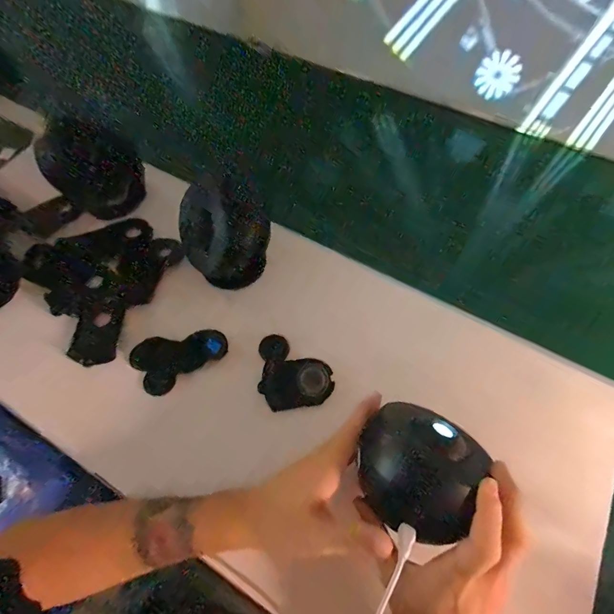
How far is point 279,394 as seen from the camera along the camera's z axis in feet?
1.30

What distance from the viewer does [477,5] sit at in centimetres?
54.4

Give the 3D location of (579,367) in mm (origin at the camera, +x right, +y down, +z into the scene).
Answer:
(361, 80, 450)

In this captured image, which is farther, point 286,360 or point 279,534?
point 286,360

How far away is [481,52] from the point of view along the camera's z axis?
0.59m

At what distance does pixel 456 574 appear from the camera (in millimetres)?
244

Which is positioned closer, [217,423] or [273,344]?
[273,344]

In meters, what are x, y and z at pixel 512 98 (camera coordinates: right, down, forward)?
(0.370, -0.375, 0.612)

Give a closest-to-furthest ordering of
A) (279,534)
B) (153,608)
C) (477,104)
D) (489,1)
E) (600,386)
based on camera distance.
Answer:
(279,534) < (153,608) < (600,386) < (489,1) < (477,104)

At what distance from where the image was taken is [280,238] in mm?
477

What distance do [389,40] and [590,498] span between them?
2.562ft

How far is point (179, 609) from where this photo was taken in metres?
0.34

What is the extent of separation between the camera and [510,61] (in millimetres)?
575

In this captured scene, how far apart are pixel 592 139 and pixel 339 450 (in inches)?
27.24

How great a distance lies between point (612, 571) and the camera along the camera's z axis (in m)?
0.45

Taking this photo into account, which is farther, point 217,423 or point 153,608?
point 217,423

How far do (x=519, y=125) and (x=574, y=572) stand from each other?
68.5cm

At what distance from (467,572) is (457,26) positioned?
756mm

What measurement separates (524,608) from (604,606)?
0.664 feet

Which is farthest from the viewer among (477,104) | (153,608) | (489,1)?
(477,104)

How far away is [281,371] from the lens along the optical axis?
0.41 m

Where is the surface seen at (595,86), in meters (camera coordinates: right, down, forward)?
(0.459, -0.351, 0.540)

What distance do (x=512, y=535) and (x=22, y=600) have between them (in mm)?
403
